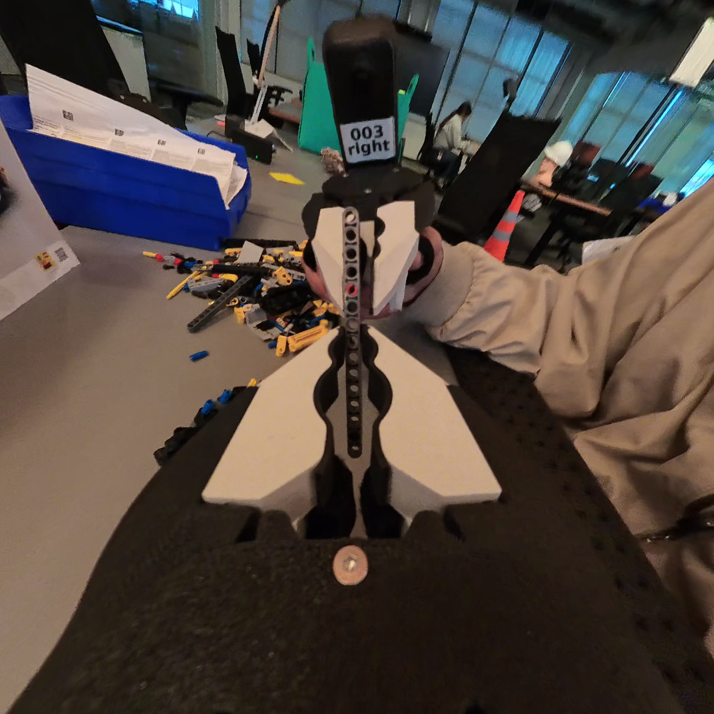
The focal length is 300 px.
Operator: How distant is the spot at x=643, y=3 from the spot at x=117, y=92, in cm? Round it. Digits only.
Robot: 644
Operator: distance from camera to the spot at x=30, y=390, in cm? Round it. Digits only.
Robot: 22
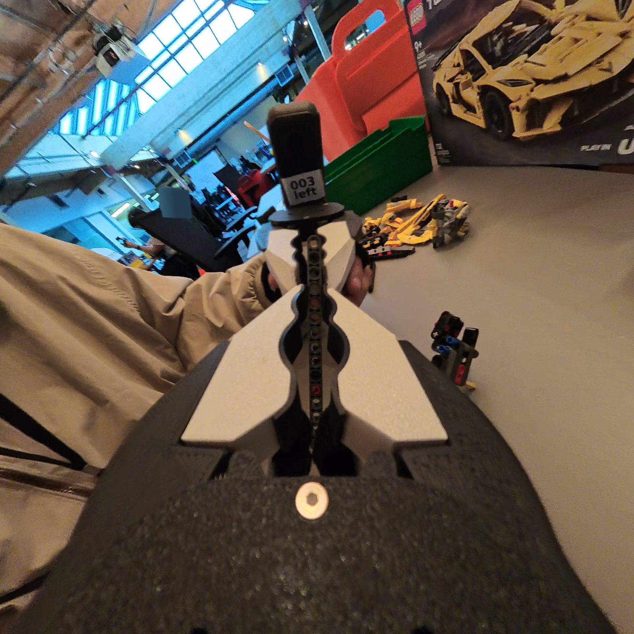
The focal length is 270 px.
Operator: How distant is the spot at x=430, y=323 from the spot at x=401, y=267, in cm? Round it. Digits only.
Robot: 13
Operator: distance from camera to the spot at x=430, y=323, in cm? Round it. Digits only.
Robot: 28
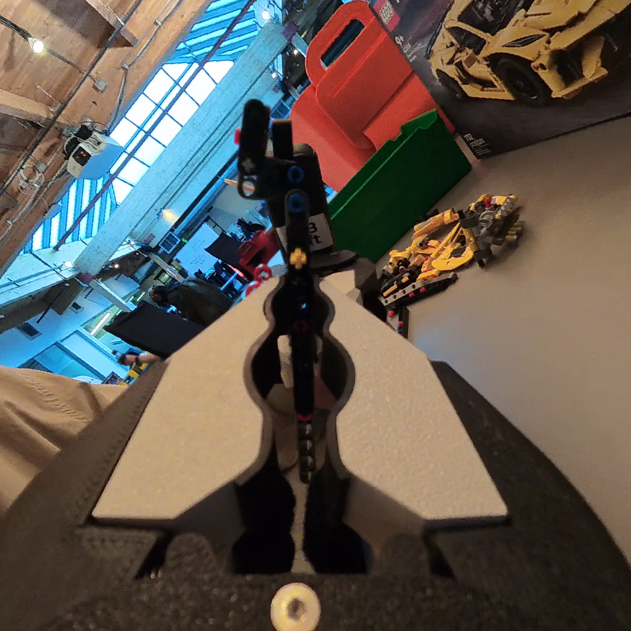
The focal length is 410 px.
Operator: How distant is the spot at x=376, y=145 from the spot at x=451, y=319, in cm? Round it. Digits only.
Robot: 55
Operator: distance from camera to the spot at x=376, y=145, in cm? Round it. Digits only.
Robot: 82
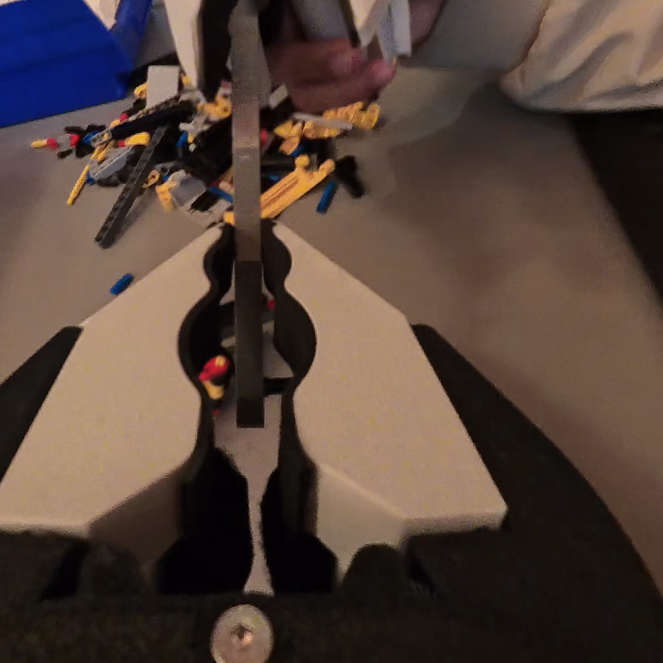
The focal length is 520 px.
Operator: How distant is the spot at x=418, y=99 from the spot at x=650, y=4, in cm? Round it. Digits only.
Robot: 14
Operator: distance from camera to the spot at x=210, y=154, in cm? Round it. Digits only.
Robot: 32
